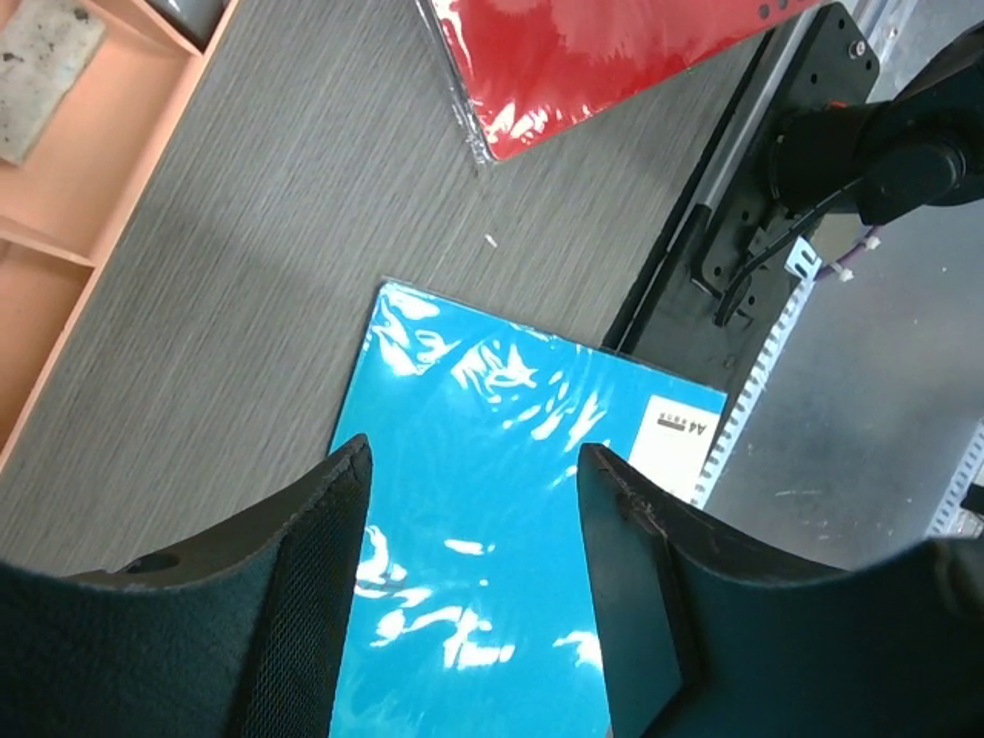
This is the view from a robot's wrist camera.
Tell me how much farther the gripper must advance to line up with the red notebook. (Unit: cm)
Answer: 22.5
Are you pointing at the red notebook closely enough that the miss is under 1 cm?
Answer: no
